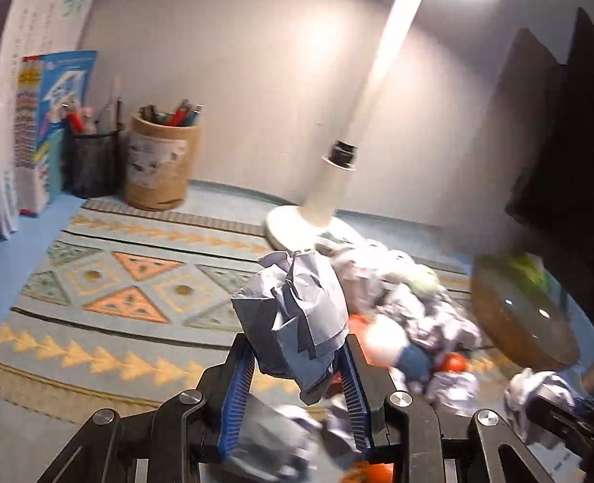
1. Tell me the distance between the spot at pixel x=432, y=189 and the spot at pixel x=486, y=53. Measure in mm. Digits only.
290
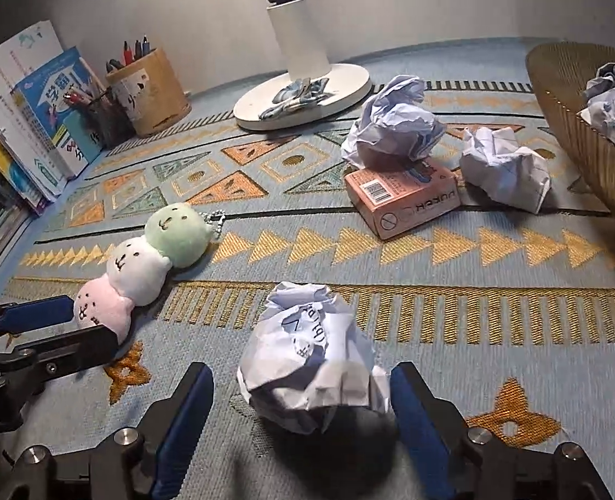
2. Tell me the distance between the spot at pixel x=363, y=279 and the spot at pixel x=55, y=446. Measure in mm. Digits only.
219
